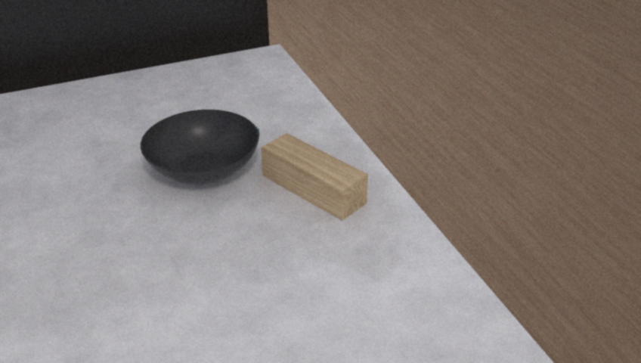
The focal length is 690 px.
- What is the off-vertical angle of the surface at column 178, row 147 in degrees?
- 54 deg
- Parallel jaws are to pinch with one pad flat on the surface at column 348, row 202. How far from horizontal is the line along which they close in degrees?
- 0 deg
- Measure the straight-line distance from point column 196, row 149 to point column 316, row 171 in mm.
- 256 mm
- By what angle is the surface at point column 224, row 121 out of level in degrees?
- 62 deg
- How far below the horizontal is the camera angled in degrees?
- 36 deg
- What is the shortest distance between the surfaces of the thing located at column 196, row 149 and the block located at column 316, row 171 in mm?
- 8 mm
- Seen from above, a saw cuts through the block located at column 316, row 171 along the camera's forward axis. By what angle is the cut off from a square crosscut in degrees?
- 43 deg
